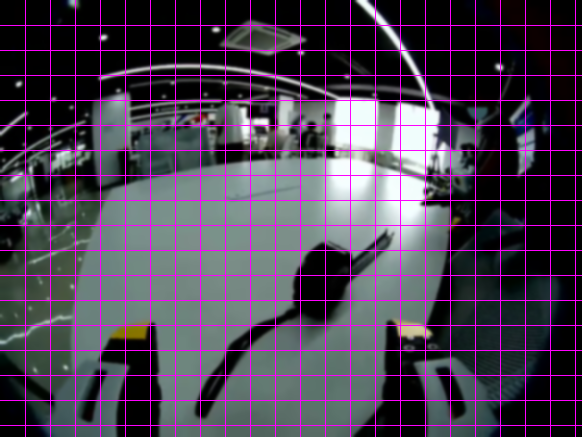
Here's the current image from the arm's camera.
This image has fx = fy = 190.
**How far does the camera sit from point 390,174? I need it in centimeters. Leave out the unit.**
114.0

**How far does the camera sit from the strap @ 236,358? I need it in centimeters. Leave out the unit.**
17.4

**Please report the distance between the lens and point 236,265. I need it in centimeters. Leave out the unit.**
31.3

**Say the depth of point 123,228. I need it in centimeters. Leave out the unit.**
38.9

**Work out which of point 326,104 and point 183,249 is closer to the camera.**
point 183,249

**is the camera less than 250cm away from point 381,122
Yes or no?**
no

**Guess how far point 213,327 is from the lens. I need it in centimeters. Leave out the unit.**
20.6

